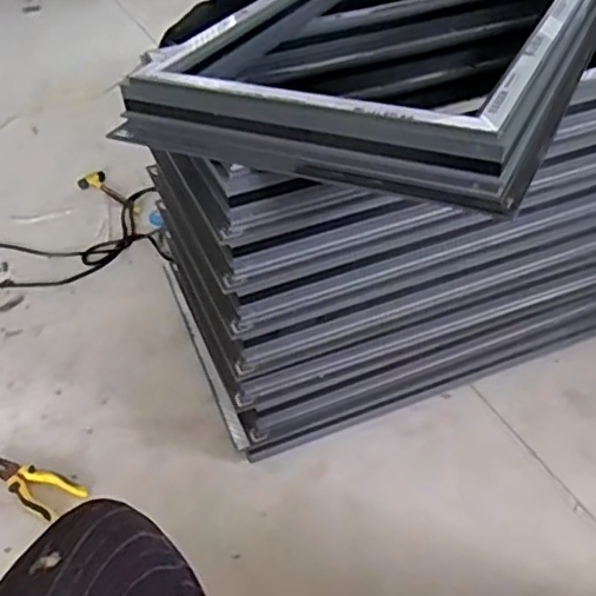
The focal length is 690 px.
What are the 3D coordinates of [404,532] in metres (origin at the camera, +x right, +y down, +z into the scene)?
(0.161, 0.354, 1.047)

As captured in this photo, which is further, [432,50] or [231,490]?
[432,50]

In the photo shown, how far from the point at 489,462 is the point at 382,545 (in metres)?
0.234

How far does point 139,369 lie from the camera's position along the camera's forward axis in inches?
53.85

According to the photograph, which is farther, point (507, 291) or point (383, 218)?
point (507, 291)

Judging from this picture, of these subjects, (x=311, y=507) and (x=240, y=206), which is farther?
(x=311, y=507)

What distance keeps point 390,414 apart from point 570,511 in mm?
327

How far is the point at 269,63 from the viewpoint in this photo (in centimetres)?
123.8

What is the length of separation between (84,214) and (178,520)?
99.7 centimetres

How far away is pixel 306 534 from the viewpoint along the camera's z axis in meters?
1.065

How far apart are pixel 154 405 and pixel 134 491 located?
0.200 m

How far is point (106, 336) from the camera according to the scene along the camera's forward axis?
56.54 inches

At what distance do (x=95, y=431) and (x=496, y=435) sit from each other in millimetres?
712

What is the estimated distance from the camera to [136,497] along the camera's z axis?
114.3 centimetres

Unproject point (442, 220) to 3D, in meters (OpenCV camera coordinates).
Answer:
(0.211, -0.113, 0.994)

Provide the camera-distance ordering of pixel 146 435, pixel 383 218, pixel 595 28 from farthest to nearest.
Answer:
pixel 146 435 > pixel 595 28 > pixel 383 218

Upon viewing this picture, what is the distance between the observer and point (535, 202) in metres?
1.065

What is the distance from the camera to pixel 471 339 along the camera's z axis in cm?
120.4

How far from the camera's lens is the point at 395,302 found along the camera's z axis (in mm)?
1074

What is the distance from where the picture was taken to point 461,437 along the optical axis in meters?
1.171

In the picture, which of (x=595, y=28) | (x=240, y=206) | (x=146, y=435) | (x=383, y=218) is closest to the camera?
(x=240, y=206)

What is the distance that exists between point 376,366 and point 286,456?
0.708 feet

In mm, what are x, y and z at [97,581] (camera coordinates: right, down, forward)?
(-143, 202, 500)
